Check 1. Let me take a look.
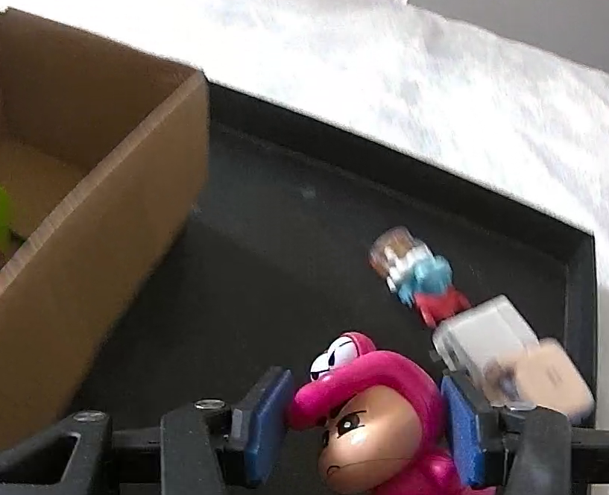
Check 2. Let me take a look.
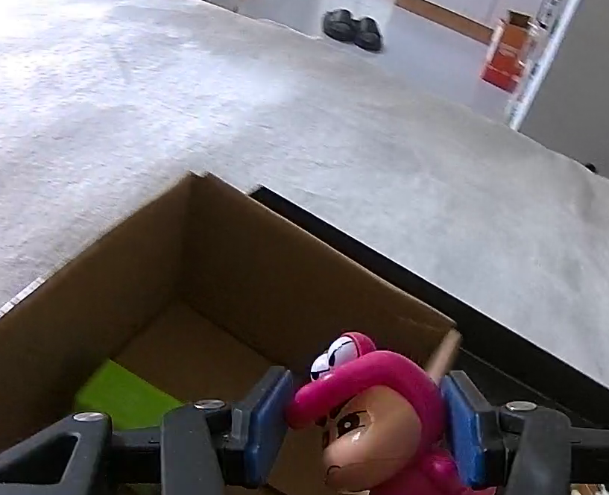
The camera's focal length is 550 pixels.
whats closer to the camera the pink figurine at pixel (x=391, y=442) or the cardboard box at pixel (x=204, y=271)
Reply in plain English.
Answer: Pretty sure it's the pink figurine.
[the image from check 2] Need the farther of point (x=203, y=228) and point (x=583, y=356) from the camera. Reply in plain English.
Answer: Point (x=583, y=356) is the more distant one.
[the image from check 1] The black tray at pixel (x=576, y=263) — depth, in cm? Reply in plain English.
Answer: 34.4 cm.
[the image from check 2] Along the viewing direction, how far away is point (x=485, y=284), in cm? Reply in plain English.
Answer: Point (x=485, y=284) sits about 44.4 cm away.
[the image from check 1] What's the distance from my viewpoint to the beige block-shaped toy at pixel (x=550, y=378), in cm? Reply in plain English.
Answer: I'd say 24.1 cm.
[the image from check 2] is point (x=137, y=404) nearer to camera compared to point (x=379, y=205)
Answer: yes
